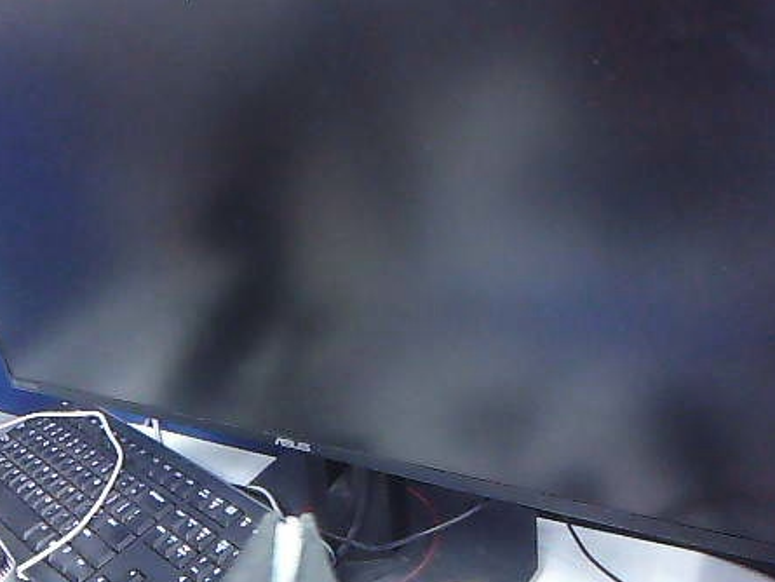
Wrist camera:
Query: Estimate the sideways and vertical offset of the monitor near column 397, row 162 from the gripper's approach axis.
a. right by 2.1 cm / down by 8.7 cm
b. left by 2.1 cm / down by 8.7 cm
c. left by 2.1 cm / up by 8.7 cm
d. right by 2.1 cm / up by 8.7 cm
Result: a. right by 2.1 cm / down by 8.7 cm
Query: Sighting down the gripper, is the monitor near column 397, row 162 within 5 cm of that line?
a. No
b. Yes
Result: a. No
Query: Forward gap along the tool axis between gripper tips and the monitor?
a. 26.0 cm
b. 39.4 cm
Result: a. 26.0 cm
